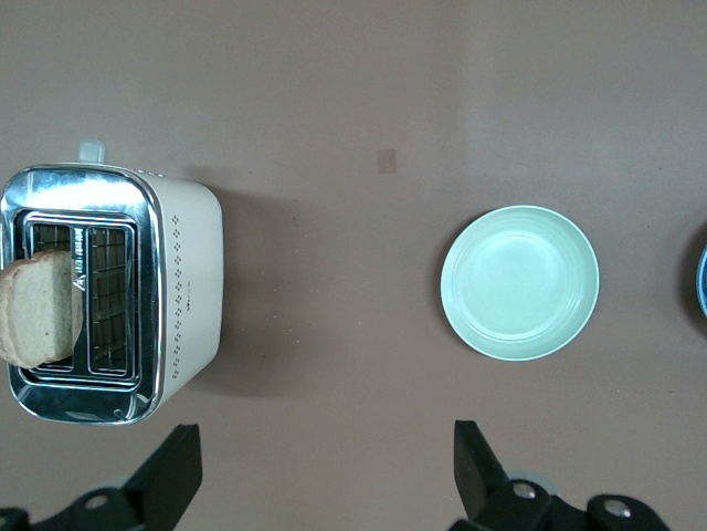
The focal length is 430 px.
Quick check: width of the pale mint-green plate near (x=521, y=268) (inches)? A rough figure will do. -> 8 inches
